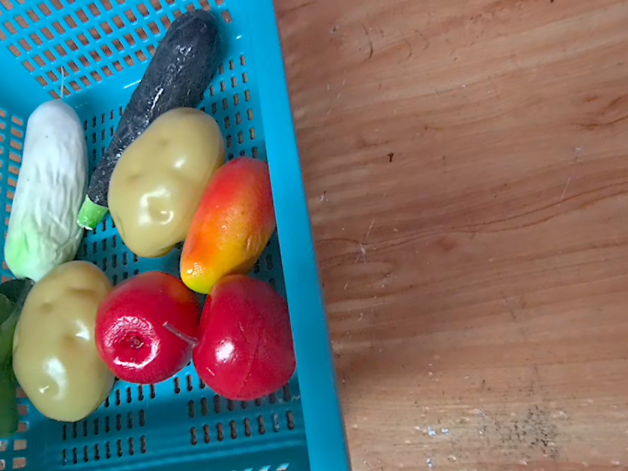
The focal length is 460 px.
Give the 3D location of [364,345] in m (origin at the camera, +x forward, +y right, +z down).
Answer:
(0.262, 0.027, 0.060)

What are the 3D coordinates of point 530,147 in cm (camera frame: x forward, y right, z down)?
(27.5, 11.9, -4.5)

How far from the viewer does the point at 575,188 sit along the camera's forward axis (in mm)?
261

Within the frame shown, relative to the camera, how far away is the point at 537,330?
0.243 m

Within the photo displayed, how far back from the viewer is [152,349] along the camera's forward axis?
0.782ft

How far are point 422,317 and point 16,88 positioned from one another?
345 mm

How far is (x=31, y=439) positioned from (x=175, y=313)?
0.148m

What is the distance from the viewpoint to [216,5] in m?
0.332

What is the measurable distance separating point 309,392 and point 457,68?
0.733 feet

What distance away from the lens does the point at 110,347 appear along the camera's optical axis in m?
0.236

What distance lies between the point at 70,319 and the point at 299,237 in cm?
17.4

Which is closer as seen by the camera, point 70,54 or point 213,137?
point 213,137

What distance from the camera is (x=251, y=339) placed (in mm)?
218

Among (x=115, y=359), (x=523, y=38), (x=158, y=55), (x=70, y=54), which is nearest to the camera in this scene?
(x=115, y=359)

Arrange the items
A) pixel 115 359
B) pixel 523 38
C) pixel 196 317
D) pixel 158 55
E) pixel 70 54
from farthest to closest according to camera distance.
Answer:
pixel 70 54 → pixel 158 55 → pixel 523 38 → pixel 196 317 → pixel 115 359

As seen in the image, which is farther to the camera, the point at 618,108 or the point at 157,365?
the point at 618,108

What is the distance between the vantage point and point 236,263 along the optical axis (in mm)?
256

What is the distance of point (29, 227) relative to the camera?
0.966 feet

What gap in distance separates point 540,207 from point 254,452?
0.665 ft

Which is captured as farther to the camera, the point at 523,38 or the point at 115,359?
the point at 523,38

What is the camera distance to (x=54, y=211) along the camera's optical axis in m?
0.305

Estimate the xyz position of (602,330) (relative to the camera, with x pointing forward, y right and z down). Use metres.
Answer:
(0.236, 0.139, 0.045)

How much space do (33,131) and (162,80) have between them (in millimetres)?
100
